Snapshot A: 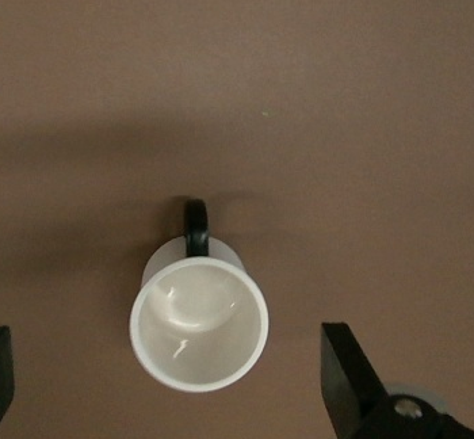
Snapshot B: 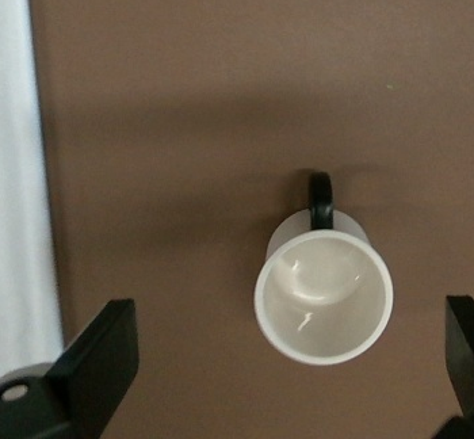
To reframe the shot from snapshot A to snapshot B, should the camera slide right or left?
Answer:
left
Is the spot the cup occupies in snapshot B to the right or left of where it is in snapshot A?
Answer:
right
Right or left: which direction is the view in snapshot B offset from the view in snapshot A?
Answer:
left
